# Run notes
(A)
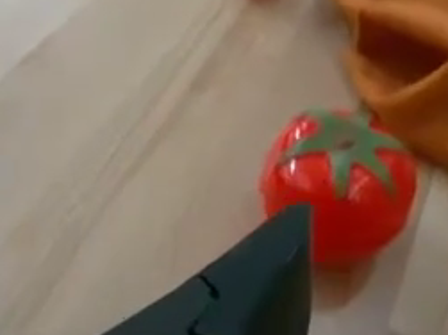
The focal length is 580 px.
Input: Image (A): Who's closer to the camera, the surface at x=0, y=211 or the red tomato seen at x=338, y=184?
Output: The red tomato seen at x=338, y=184
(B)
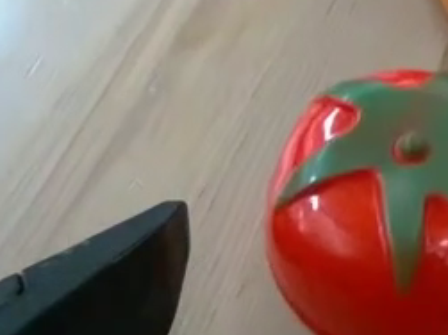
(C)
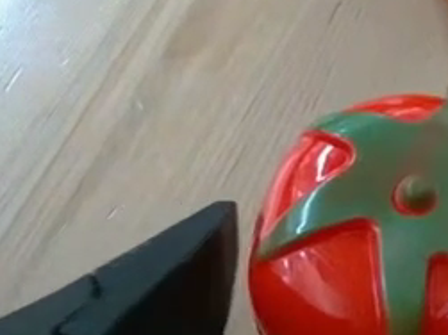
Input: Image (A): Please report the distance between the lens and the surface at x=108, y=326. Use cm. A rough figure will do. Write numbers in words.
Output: Twenty centimetres
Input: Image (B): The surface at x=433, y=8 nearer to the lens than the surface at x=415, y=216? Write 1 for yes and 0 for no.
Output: 0
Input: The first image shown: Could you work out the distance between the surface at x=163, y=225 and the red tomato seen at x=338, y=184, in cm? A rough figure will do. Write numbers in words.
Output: Seven centimetres
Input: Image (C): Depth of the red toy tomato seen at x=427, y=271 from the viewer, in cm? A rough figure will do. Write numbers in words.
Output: Seven centimetres
